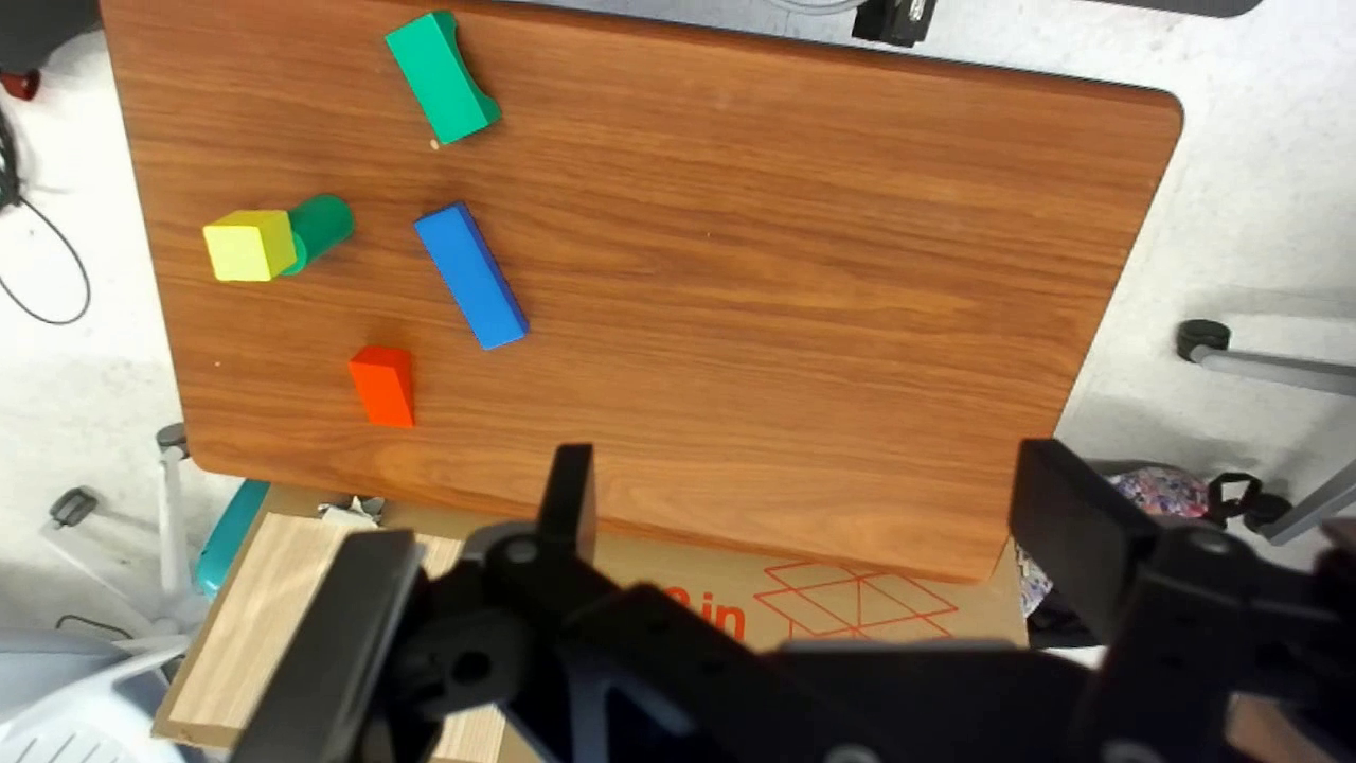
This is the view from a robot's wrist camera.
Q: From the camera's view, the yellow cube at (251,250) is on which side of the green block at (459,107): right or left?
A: Left
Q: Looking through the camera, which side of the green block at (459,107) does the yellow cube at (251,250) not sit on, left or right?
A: Right
